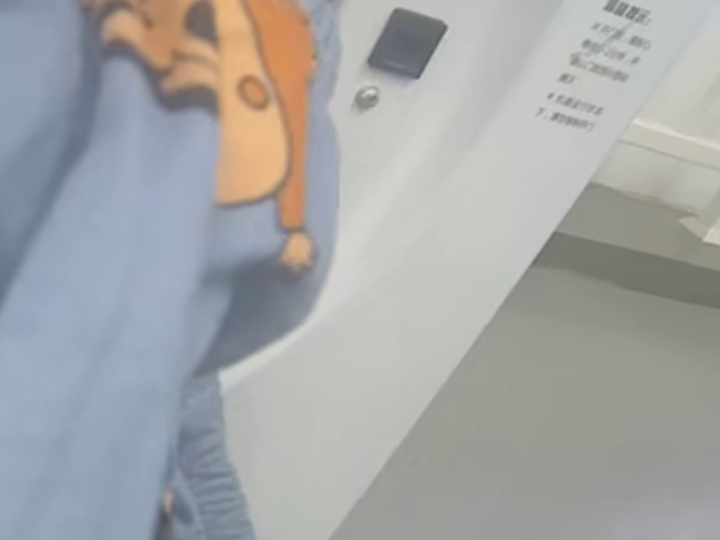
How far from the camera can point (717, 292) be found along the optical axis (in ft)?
5.990

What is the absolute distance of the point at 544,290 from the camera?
1541 mm

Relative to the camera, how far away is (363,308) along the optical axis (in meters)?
0.377

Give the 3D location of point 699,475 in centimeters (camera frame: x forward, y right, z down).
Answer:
(125.0, 39.1, 25.0)

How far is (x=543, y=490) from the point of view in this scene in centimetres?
104.6

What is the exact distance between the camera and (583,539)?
39.57 inches

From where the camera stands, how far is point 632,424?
1.286 metres

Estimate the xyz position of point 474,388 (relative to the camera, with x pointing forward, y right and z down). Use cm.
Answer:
(117.2, 12.9, 14.5)

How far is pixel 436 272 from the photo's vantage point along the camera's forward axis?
38.1cm

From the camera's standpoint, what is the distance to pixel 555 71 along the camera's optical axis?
0.345 metres

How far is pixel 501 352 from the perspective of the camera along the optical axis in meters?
1.287

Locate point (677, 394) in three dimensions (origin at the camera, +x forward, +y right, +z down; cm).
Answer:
(143.0, 41.9, 17.4)
